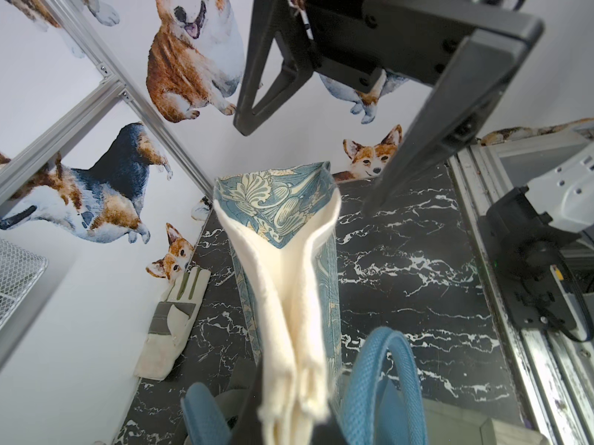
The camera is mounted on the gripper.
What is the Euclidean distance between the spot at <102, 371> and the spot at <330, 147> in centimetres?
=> 71.9
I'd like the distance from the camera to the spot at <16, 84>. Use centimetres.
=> 43.6
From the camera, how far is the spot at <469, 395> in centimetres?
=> 36.9
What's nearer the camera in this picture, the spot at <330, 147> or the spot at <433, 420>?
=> spot at <433, 420>
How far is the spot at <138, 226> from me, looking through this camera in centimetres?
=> 62.8
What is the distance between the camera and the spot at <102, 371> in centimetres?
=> 51.5
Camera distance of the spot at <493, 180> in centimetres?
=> 55.0
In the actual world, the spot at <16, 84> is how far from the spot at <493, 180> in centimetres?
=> 96.0
